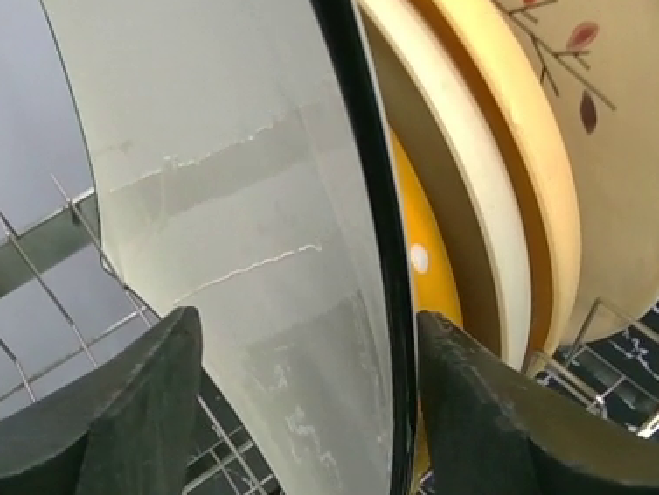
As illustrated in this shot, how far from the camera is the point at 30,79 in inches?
19.86

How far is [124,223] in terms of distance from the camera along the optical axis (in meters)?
0.289

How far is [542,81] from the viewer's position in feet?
0.724

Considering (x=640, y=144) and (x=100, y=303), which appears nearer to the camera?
(x=640, y=144)

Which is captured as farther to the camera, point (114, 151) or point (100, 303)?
point (100, 303)

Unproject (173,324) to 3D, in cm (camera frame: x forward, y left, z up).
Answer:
(13.3, 3.0, -1.5)

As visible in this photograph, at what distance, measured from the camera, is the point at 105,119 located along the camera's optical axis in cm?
24.9

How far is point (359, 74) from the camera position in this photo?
7.7cm

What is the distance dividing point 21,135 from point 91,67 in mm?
330

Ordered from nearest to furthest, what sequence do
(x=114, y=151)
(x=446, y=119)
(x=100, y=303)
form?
(x=446, y=119) → (x=114, y=151) → (x=100, y=303)

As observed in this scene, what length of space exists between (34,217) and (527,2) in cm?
46.9

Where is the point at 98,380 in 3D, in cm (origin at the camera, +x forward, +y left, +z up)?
(10.2, 3.5, -2.0)

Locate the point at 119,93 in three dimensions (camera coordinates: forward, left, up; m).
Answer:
(0.223, 0.069, 0.051)

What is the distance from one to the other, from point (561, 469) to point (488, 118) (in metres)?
0.119

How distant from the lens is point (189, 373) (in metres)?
0.136

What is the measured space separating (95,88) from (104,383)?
167 mm

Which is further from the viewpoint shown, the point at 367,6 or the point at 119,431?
the point at 367,6

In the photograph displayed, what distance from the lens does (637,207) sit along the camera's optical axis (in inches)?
8.00

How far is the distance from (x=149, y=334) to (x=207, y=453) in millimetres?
542

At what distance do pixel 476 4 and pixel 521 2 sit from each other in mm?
54

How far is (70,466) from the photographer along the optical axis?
2.83 inches

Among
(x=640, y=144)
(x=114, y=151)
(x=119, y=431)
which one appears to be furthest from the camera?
(x=114, y=151)

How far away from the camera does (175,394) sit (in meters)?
0.123
